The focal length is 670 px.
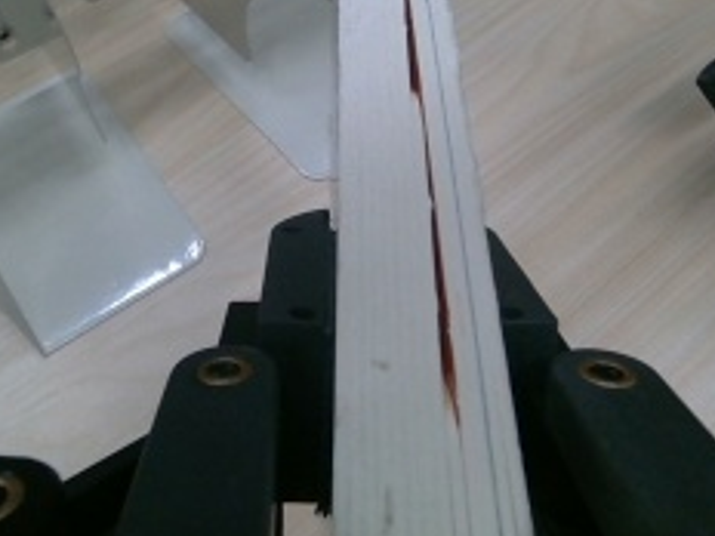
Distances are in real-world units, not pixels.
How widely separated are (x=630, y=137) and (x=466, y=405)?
31.3 cm

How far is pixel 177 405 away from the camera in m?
0.068

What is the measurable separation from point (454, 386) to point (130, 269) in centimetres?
25.4

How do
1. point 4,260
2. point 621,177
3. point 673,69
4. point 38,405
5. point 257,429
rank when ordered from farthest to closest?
point 673,69, point 621,177, point 4,260, point 38,405, point 257,429

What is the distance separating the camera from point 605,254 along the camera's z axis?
31.6 cm

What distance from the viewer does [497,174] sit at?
33.2 cm

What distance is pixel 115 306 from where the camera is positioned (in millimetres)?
291

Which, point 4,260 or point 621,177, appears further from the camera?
point 621,177

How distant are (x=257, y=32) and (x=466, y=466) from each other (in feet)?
1.105

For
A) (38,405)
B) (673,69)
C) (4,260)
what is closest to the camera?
(38,405)

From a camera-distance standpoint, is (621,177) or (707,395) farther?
(621,177)

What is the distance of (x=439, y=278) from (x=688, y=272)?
0.275 m

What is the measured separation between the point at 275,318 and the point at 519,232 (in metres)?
0.253

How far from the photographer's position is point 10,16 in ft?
0.989

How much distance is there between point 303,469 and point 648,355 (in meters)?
0.254

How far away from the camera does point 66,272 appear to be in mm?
297

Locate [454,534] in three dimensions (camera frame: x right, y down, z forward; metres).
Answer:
(0.009, 0.024, 0.063)

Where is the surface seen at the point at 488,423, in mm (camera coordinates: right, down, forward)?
(13, 16, 70)

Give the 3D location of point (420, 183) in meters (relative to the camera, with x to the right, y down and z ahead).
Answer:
(0.008, -0.011, 0.087)

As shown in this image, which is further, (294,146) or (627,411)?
(294,146)

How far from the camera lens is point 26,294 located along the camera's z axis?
291 mm

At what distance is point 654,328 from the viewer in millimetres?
302

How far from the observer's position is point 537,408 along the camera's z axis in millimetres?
82
